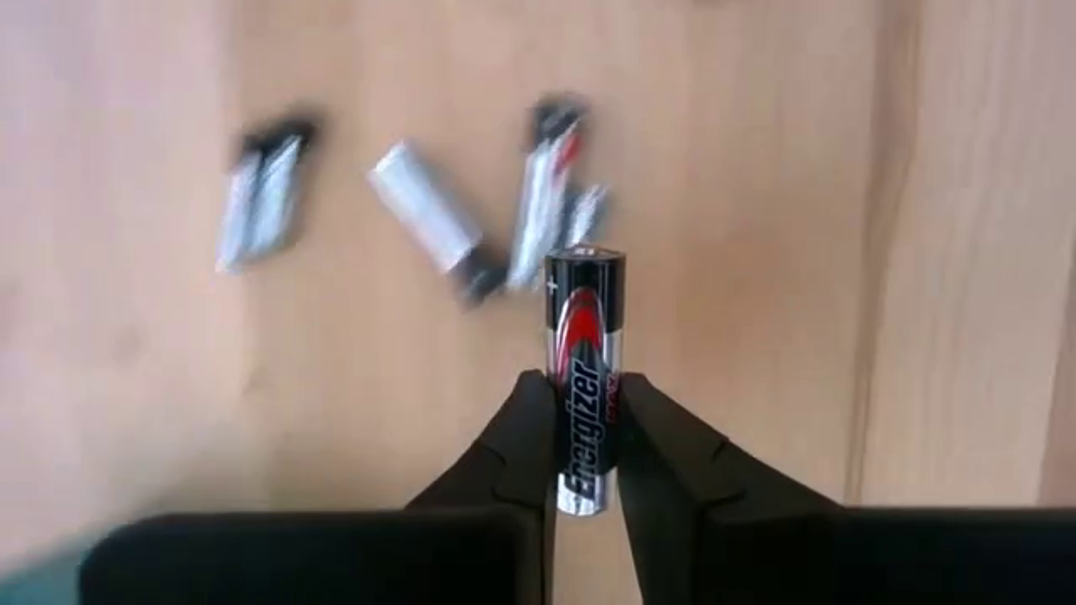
Prompt: How long do you think the silvery battery seen at (416,199) is? [m] Number only.
Response: 0.052

Prompt: Which object, the silvery battery seen at (416,199) or the thin dark battery seen at (584,268), has more distance to the camera?
Response: silvery battery

